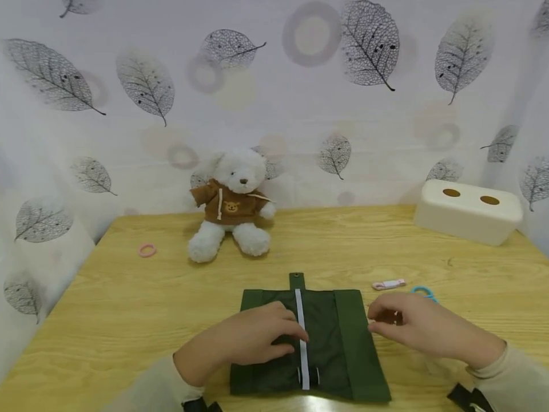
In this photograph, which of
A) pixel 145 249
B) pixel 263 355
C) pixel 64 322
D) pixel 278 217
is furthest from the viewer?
pixel 278 217

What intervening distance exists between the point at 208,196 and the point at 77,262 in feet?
1.116

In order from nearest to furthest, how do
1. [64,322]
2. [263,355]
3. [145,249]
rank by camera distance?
[263,355]
[64,322]
[145,249]

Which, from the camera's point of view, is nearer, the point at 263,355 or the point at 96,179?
the point at 263,355

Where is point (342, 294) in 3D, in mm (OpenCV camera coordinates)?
(126, 184, 514)

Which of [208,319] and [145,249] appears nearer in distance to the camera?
[208,319]

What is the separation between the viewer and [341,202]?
727 millimetres

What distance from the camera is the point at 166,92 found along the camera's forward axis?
52.7cm

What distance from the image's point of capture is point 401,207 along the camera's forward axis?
720 mm

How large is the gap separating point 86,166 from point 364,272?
0.678m

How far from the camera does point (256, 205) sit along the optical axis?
2.088 feet

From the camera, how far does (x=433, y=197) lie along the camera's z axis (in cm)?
61.5

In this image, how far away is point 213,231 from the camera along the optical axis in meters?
0.586

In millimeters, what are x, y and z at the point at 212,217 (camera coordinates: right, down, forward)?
(-140, 29, 605)

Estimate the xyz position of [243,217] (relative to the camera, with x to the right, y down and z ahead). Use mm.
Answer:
(-74, 31, 634)

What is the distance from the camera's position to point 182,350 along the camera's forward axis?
340 millimetres

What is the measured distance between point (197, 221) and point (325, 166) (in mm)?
367

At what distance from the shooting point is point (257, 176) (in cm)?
59.8

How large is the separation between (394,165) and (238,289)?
471 mm

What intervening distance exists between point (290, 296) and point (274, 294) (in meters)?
0.030

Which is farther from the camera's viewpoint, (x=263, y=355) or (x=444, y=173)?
(x=444, y=173)

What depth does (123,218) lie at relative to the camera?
722 mm

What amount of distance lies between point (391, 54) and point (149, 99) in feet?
1.524
